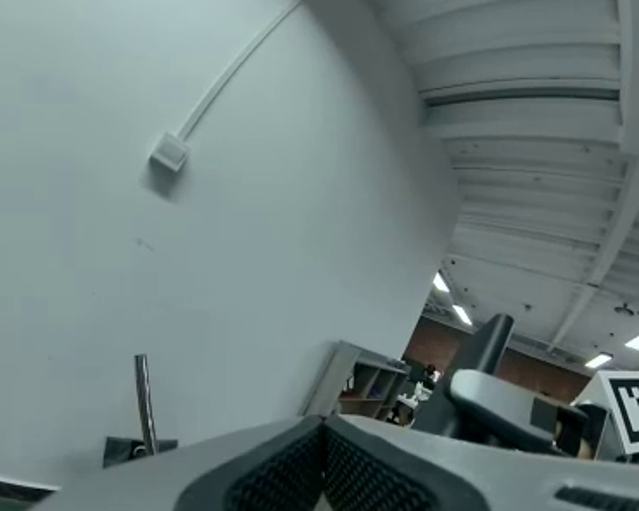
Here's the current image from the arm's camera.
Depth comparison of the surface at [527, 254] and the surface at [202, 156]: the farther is the surface at [527, 254].
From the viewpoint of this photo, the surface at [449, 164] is 1.93 meters away.
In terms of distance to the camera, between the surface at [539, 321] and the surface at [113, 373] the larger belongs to the surface at [539, 321].
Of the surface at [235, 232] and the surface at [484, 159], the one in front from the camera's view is the surface at [235, 232].
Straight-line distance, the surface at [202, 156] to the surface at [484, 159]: 1.91 meters.
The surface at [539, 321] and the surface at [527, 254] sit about 2.39 meters from each other.
